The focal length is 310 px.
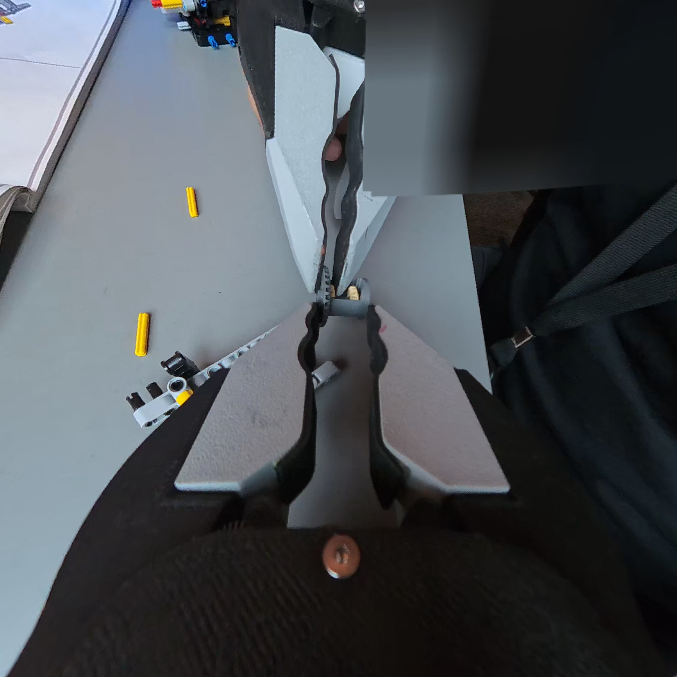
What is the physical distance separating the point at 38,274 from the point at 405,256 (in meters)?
0.212

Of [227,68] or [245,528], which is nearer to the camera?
[245,528]

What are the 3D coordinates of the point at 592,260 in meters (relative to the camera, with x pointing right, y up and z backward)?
(0.149, 0.045, -0.180)

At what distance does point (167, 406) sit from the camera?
5.41 inches

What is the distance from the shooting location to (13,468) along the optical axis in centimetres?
13.5

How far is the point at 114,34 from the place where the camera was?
269 mm

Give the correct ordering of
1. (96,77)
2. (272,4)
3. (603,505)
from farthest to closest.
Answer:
(96,77)
(603,505)
(272,4)

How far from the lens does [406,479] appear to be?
2.68 inches

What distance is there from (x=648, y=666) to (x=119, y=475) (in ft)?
0.302

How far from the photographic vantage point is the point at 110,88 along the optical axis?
0.797ft

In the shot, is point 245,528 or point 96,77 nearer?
point 245,528

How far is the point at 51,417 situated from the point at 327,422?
12.4 centimetres

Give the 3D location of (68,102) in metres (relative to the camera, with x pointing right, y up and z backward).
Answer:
(-0.185, 0.162, -0.222)

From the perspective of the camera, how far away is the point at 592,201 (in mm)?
197

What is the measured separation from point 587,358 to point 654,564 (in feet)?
0.438

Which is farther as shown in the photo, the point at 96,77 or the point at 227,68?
the point at 227,68

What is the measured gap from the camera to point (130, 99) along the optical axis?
241mm

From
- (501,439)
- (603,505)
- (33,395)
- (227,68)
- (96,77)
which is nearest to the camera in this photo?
(501,439)

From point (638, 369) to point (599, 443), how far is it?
50 millimetres

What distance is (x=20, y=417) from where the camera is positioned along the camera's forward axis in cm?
14.3

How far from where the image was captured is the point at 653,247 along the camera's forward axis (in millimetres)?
163

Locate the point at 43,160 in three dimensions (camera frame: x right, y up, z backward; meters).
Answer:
(-0.181, 0.109, -0.199)

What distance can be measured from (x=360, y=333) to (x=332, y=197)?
0.351 ft
